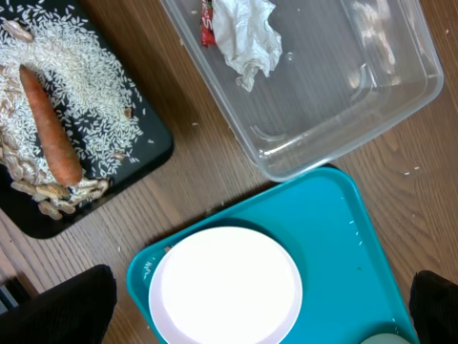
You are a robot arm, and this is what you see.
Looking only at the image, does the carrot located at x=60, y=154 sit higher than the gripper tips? yes
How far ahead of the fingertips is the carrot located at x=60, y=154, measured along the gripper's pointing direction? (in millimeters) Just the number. 223
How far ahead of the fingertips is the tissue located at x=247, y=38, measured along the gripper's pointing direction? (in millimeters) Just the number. 254
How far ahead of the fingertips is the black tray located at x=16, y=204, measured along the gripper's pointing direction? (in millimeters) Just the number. 203
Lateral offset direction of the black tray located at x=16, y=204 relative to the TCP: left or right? left
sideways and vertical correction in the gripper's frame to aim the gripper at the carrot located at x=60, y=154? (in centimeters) left by 21.1; down by 5.0
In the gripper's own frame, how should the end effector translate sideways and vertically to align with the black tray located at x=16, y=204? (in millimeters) left by 259; down by 98
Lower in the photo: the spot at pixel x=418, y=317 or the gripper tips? the spot at pixel x=418, y=317
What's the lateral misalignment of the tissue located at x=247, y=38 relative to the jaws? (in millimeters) left by 16
